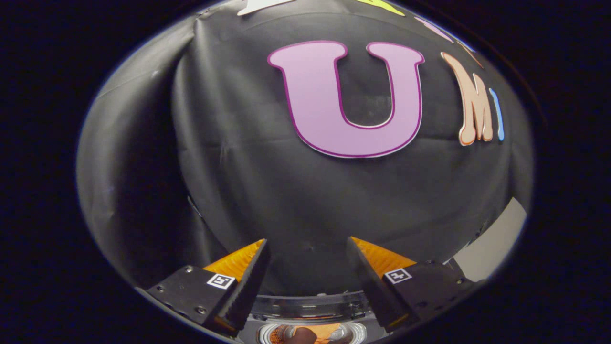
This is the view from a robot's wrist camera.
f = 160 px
In this image, the depth of the surface at [359, 158] is roughly 31.1 centimetres.
The scene depth at the surface at [334, 87] is 23.6 centimetres.
In this photo, of the surface at [428, 105] and the surface at [330, 254], the more distant one is the surface at [330, 254].
The distance between the lens and the surface at [403, 100] is 22.5 centimetres.
The distance of the surface at [200, 273] from the surface at [190, 246] is about 30.2 centimetres.
